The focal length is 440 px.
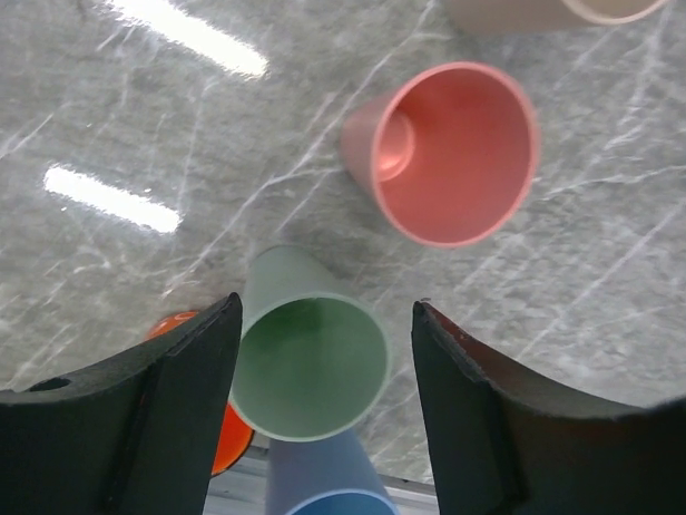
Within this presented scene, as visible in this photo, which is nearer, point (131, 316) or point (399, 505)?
point (131, 316)

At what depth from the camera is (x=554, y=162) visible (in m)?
0.366

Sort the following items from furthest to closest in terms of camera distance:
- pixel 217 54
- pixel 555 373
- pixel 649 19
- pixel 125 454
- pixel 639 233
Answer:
pixel 555 373 → pixel 639 233 → pixel 649 19 → pixel 217 54 → pixel 125 454

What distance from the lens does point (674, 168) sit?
1.304 feet

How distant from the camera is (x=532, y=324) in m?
0.414

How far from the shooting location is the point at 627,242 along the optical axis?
1.347 ft

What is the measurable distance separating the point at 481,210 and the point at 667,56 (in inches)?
10.72

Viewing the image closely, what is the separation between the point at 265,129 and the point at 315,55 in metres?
0.061

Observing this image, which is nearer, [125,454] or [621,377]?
[125,454]

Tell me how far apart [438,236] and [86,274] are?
24.6 centimetres

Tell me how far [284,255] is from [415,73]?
0.164 meters

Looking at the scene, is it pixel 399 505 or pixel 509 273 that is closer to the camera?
pixel 509 273

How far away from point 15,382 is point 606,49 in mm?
523

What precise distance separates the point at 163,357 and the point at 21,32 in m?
0.273

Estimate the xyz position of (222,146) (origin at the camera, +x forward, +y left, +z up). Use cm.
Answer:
(30.2, 8.4, 7.7)

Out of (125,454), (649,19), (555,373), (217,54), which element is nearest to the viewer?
(125,454)

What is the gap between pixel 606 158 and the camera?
0.377 m

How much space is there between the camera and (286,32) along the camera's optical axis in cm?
28.9

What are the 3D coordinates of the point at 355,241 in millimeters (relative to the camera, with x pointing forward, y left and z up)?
(346, -10, 13)

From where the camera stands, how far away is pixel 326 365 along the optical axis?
274mm

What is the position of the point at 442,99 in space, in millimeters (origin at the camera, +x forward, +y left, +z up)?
(256, -59, 93)

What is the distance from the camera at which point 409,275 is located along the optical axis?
36.6 centimetres

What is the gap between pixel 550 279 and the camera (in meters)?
0.403
